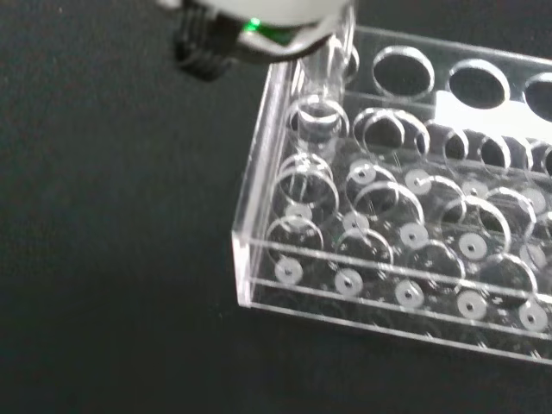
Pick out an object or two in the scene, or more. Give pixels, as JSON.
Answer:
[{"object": "test tube", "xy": [326, 65]}]

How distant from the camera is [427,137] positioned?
24.4cm

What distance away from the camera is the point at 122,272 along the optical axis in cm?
21.3

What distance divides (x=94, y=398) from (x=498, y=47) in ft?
0.81

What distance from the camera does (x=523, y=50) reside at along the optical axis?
10.70 inches

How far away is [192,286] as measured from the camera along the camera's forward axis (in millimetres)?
213

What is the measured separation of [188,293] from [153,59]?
119 millimetres

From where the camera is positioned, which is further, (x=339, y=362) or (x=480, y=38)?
(x=480, y=38)

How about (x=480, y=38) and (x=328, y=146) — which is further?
(x=480, y=38)

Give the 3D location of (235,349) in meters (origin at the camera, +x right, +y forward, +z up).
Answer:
(-0.016, 0.204, -0.055)

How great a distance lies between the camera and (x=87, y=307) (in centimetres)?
20.7

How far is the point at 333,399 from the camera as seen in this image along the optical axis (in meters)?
0.20

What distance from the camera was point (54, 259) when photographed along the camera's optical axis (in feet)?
0.70

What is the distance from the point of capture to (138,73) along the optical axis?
0.25 m

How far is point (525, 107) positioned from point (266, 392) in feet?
0.59

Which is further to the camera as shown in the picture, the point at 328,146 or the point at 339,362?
the point at 328,146

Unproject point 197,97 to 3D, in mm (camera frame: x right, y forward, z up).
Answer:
(-39, 250, 53)

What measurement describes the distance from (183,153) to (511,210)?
0.479ft
